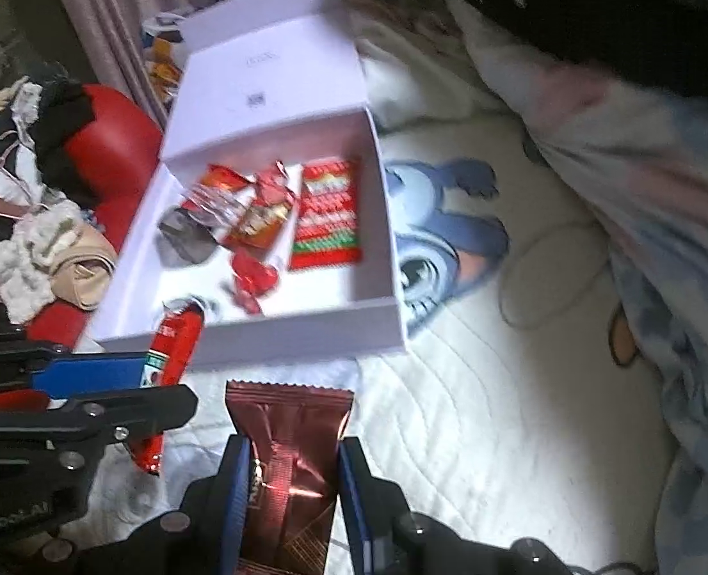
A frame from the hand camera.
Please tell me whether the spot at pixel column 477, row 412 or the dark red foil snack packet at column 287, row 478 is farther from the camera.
Probably the spot at pixel column 477, row 412.
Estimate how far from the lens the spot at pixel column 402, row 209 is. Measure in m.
The depth is 0.326 metres.
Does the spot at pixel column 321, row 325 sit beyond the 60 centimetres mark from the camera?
No
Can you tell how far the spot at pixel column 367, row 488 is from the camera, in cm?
Approximately 9.0 centimetres.
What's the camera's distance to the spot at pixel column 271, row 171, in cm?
Approximately 36.5 centimetres.
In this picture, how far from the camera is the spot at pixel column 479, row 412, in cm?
Around 24.3 centimetres.
